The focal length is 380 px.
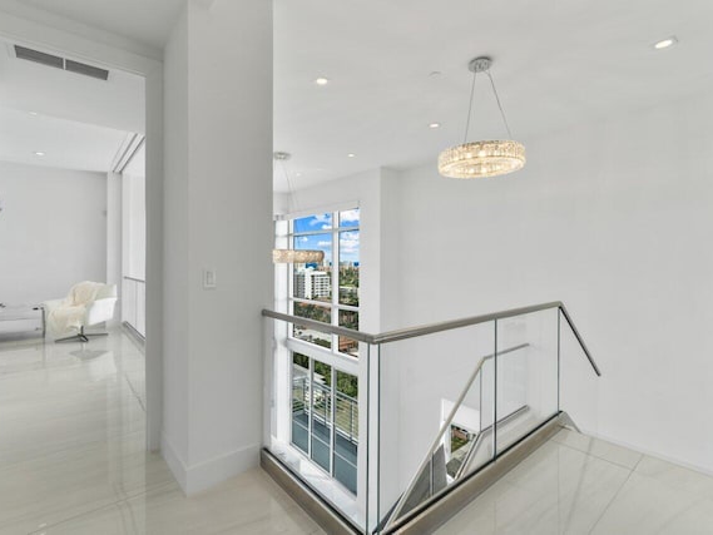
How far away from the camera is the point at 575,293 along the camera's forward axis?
15.1 feet

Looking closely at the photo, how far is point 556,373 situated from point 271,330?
2.65m

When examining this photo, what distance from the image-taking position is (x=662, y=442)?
398 centimetres

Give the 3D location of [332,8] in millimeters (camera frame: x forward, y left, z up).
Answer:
(2487, 160, 1709)

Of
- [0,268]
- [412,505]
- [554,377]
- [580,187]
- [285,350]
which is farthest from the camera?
[0,268]

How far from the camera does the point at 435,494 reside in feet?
7.04

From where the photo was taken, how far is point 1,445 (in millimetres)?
2618

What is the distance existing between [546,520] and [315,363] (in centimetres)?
596

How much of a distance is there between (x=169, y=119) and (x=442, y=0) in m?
1.91

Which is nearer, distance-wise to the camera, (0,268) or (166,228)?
(166,228)

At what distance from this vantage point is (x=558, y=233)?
4779 millimetres

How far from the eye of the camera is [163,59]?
2581mm

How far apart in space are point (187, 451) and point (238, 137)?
6.09 ft

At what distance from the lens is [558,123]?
4537 millimetres

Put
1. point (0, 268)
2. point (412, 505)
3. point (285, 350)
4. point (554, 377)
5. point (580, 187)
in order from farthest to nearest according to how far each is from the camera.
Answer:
point (0, 268), point (580, 187), point (554, 377), point (285, 350), point (412, 505)

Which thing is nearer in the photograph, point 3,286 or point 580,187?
point 580,187

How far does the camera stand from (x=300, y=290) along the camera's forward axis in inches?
373

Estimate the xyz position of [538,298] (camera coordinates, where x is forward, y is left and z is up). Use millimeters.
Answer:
(4958, -2345, -407)

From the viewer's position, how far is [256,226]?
2.34 meters

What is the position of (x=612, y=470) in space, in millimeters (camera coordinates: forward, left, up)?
(2615, -1733, -1380)

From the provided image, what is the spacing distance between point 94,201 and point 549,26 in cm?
789

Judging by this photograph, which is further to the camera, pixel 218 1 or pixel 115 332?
pixel 115 332

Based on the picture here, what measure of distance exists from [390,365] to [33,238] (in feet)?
25.2
